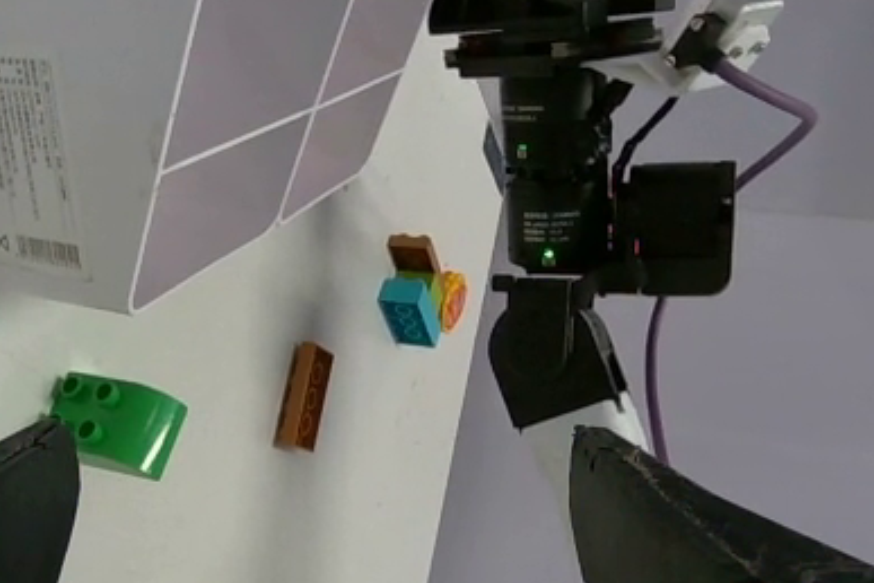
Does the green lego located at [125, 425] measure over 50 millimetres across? Nope.
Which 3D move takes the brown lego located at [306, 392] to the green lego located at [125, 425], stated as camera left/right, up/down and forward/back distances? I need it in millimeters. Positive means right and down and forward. -59, 2, -200
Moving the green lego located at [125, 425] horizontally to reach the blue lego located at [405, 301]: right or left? right
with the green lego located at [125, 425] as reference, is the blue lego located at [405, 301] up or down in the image up
